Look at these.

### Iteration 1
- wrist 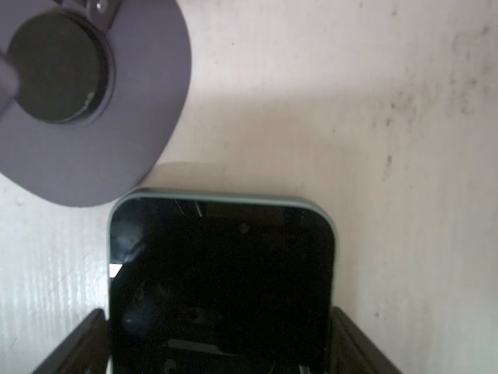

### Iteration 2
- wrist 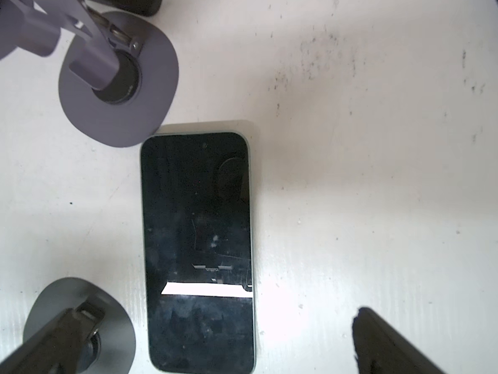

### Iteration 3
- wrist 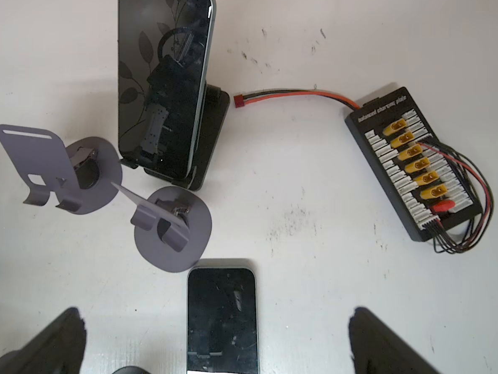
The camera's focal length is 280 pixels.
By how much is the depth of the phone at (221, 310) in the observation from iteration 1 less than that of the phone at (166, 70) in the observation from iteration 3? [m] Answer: 0.121
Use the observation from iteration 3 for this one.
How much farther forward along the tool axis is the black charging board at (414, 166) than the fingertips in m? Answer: 0.194
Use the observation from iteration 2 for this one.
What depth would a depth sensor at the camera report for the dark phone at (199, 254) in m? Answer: 0.190
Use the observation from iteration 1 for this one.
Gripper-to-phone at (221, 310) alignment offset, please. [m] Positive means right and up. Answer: [0.002, 0.004]
